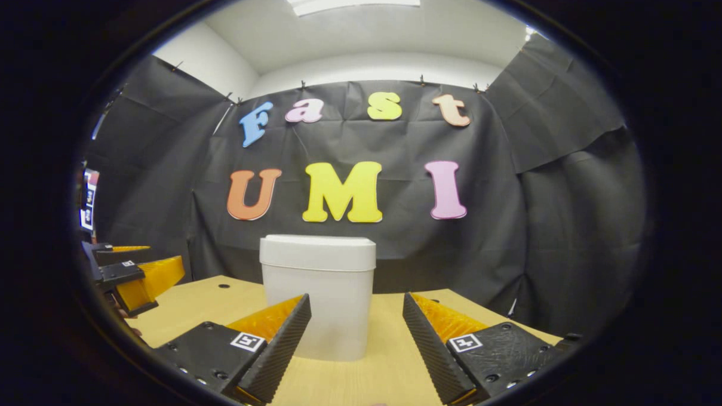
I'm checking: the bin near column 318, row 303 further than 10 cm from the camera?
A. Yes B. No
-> A
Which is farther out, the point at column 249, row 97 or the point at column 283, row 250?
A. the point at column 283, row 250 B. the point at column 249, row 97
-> B
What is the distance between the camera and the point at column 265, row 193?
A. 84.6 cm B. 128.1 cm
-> A
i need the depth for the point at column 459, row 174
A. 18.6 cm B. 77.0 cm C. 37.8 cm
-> B
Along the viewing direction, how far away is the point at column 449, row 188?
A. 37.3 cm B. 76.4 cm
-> B
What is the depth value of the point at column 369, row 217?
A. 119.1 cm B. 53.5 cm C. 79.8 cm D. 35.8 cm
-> C
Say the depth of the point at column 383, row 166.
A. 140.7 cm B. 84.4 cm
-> B
